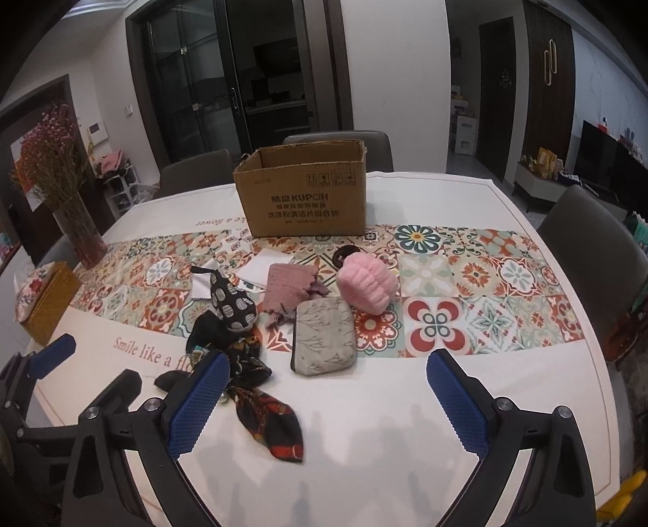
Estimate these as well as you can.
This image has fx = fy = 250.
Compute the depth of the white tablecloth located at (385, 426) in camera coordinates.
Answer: 0.230 m
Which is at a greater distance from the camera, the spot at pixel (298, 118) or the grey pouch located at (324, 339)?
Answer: the spot at pixel (298, 118)
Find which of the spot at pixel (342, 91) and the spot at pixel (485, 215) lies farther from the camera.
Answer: the spot at pixel (342, 91)
